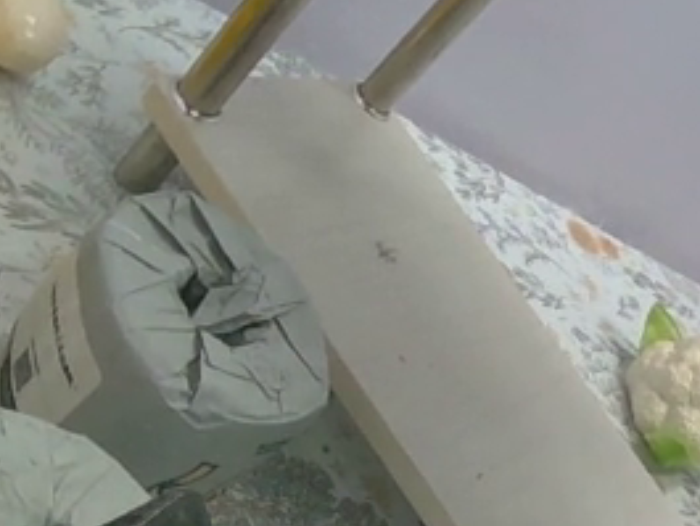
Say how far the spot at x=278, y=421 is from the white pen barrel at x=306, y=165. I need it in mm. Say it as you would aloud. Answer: White pen barrel not visible.
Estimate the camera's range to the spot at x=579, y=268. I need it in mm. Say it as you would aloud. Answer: Nine hundred fifteen millimetres.
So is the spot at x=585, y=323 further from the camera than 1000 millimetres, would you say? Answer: No.
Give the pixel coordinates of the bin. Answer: Not visible.
